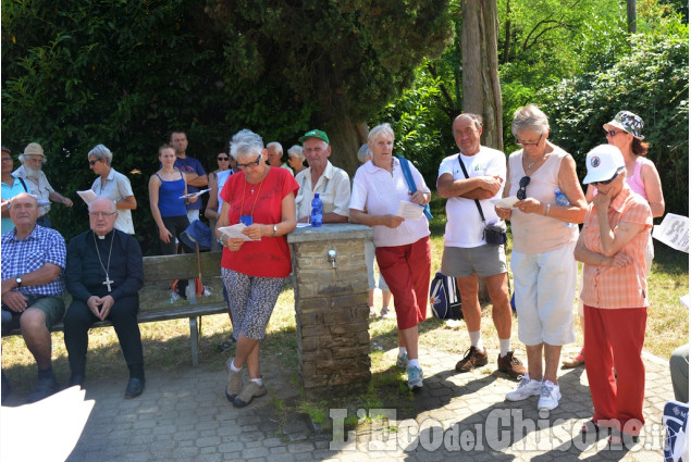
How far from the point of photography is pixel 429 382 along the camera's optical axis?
541 centimetres

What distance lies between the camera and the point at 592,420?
440 centimetres

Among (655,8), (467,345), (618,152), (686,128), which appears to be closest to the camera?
(618,152)

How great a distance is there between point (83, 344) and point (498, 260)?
141 inches

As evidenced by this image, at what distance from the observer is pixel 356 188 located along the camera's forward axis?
538 centimetres

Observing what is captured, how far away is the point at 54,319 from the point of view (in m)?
5.72

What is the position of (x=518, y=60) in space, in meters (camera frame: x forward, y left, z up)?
(24.25, -6.36, 6.28)

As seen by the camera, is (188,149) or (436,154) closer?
(188,149)

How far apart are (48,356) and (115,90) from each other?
5.99m

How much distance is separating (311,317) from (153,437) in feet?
4.62

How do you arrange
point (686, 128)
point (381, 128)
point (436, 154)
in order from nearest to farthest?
point (381, 128) < point (686, 128) < point (436, 154)

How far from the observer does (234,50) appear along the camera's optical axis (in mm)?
9859

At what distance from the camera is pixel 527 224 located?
4801 mm

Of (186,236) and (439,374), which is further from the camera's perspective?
(186,236)

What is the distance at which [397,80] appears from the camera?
10828mm

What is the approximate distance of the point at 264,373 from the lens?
588 centimetres

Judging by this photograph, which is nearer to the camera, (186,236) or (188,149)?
(186,236)

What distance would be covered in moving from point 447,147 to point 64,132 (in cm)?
1396

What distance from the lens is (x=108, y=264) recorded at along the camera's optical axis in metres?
5.79

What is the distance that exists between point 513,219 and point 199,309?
119 inches

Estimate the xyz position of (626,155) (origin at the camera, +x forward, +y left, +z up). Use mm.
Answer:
(5027, -2140, 572)

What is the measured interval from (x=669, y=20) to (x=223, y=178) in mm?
10163

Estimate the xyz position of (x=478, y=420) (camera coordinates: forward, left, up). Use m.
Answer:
(4.66, -0.94, -1.34)
